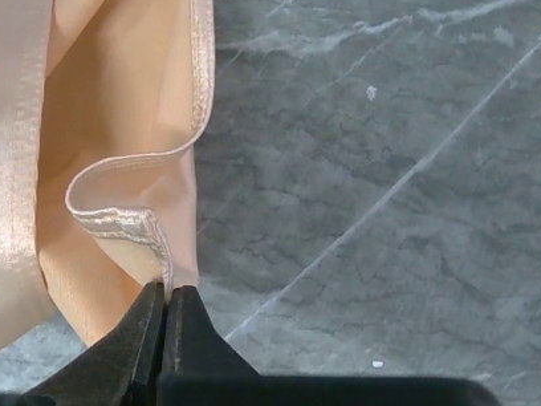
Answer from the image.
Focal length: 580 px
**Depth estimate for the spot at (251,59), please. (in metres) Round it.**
0.22 m

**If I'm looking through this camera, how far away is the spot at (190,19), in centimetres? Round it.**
20 cm

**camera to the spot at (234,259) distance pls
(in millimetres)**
228 mm

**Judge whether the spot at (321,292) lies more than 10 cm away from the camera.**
yep

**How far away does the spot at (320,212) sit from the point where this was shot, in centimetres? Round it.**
23 cm

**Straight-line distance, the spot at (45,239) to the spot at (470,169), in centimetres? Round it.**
16 cm

